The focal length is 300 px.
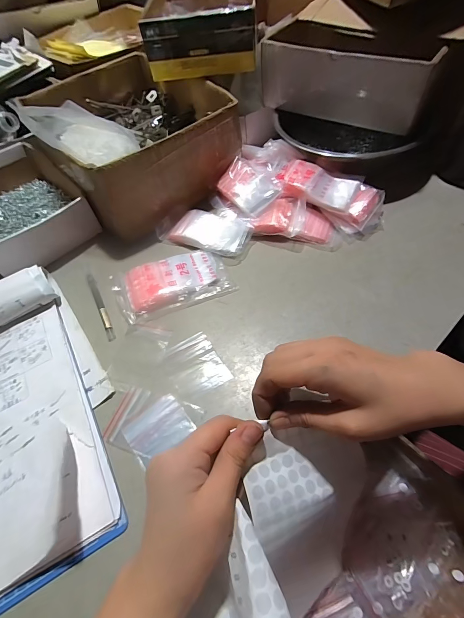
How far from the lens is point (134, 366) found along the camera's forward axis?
35.4cm

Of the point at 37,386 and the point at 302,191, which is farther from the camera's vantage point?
the point at 302,191

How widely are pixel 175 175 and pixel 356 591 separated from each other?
0.552 m

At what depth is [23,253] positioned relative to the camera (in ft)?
1.422

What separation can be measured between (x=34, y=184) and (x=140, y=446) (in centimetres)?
53.5

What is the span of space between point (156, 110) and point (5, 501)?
0.663 meters

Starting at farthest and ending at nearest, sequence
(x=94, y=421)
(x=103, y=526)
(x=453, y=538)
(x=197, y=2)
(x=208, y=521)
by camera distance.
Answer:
1. (x=197, y=2)
2. (x=453, y=538)
3. (x=94, y=421)
4. (x=103, y=526)
5. (x=208, y=521)

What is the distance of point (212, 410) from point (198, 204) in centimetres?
33.8

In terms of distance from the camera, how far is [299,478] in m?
0.254

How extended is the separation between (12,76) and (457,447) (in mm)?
985

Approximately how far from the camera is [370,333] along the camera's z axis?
35.5 cm

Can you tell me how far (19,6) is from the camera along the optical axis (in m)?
0.687

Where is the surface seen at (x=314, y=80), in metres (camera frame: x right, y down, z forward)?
(0.127, -0.351, 0.467)

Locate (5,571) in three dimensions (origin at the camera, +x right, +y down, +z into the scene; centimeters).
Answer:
(-19.0, 22.1, 25.5)

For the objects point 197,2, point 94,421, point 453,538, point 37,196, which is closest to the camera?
point 94,421

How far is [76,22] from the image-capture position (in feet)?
2.432

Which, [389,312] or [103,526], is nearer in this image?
[103,526]

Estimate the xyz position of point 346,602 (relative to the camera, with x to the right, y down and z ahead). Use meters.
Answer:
(0.122, 0.315, 0.325)

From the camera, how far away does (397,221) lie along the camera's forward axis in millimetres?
446

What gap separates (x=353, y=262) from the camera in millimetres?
409

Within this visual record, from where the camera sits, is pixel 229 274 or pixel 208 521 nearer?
pixel 208 521

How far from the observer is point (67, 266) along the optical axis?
45.4cm

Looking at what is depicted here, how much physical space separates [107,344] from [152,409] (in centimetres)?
10.7
